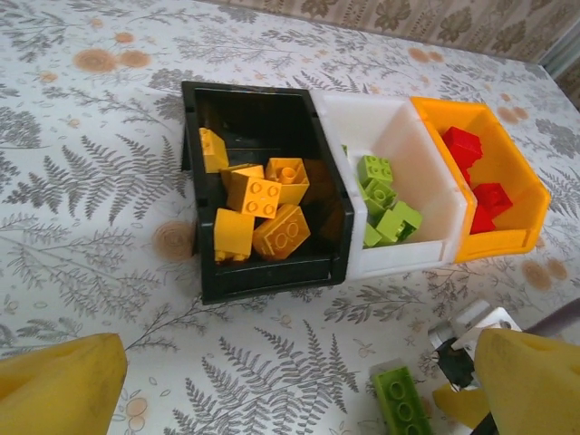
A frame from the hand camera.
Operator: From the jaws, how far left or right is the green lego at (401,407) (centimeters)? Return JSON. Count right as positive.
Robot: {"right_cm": 8.5}
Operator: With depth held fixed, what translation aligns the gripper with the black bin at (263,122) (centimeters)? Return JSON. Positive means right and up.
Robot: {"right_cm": -3.2, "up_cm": 0.4}
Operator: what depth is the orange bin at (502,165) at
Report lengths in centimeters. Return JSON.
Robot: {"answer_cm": 41.0}
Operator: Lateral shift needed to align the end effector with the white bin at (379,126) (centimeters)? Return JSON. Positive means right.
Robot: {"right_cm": 9.5}
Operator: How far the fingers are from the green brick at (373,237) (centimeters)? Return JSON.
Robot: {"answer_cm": 24.8}
